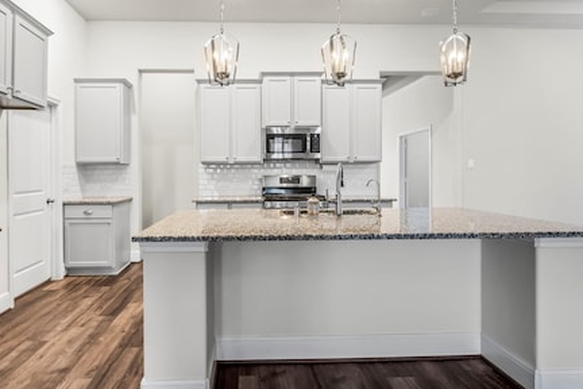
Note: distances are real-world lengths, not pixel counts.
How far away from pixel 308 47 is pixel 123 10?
246 centimetres

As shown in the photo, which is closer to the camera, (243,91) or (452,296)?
(452,296)

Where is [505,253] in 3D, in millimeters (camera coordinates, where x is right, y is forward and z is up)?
(1265, 2563, -346)

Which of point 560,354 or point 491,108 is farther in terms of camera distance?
point 491,108

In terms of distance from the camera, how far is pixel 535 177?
598 cm

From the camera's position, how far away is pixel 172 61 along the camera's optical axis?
5.30 meters

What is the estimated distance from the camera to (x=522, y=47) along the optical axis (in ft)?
19.3

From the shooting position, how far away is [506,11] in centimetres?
537

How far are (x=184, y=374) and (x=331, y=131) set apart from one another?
3831 mm

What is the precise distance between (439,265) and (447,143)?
3942 millimetres

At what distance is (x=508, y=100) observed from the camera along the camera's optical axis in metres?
5.88

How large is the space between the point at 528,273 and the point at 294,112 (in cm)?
342

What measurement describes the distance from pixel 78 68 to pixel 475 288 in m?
4.98

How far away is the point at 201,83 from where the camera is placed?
5.13m

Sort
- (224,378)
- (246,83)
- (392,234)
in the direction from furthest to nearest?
1. (246,83)
2. (224,378)
3. (392,234)

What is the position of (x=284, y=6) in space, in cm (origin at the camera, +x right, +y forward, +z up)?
(-10, 490, 232)

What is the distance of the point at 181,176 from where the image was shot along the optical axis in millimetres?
6703

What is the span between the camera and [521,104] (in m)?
5.90

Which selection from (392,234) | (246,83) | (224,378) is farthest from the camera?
(246,83)

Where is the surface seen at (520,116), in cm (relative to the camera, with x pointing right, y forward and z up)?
(315, 591, 109)

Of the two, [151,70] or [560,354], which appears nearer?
[560,354]

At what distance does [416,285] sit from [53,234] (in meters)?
3.93

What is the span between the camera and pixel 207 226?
7.30ft
